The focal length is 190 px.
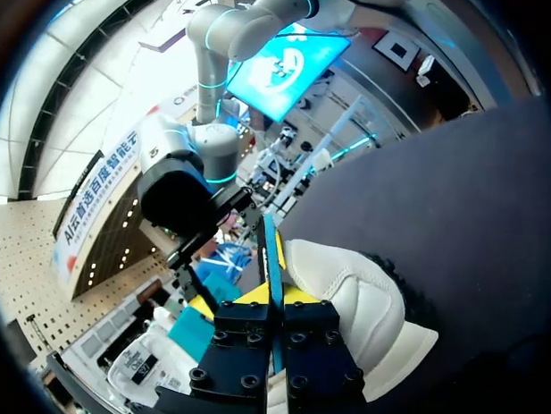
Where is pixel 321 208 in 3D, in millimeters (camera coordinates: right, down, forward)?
(135, 5, 538)

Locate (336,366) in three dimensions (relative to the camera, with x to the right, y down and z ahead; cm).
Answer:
(2.0, 5.3, 4.4)

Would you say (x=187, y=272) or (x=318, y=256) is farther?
(x=187, y=272)

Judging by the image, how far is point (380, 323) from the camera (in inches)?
2.88

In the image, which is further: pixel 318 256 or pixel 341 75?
pixel 341 75

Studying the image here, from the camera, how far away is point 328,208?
490 millimetres

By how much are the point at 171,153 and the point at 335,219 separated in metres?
0.34

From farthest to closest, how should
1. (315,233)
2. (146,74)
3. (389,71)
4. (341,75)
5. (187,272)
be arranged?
(146,74)
(341,75)
(389,71)
(315,233)
(187,272)

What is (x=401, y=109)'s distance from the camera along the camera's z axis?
4.087 feet

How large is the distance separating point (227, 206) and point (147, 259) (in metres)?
8.11

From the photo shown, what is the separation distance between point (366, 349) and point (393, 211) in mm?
208

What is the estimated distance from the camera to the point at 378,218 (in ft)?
0.83

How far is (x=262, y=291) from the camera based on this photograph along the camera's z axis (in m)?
0.09

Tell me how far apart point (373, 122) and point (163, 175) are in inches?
115.25

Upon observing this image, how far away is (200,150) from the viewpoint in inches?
12.44

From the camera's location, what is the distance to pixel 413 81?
110.5 cm

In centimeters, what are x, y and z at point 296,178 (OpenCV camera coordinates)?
(27.7, -37.0, 242.0)

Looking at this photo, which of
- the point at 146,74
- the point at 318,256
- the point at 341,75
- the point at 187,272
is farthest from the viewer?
the point at 146,74

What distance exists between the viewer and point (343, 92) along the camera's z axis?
276.7 centimetres

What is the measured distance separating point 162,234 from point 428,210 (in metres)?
8.07

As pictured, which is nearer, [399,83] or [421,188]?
[421,188]

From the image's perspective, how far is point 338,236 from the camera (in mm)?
329

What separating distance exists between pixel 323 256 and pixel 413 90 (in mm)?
1983
